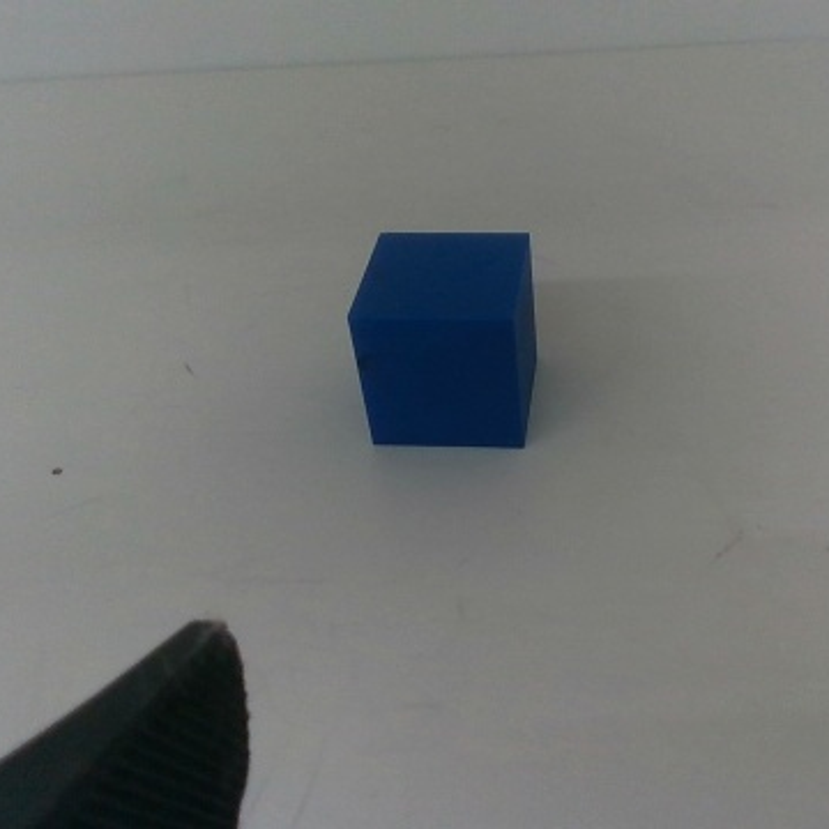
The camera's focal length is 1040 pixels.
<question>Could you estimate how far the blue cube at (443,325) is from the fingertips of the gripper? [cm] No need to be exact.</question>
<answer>~20 centimeters</answer>
